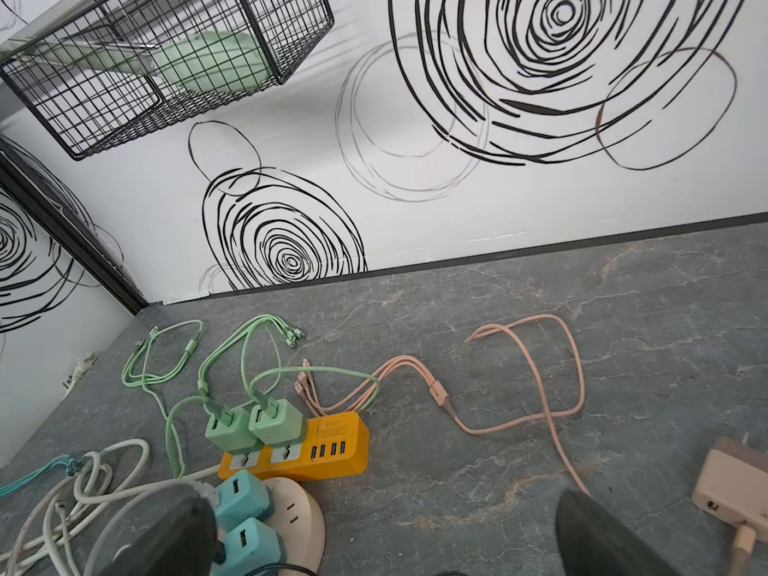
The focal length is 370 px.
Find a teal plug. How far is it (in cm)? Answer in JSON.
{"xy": [255, 548], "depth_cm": 27.3}
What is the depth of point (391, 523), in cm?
32.1
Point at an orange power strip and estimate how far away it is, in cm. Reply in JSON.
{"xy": [332, 453], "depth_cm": 35.8}
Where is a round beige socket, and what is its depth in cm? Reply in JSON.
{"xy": [295, 519], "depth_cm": 32.5}
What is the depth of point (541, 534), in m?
0.278
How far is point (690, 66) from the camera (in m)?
0.366
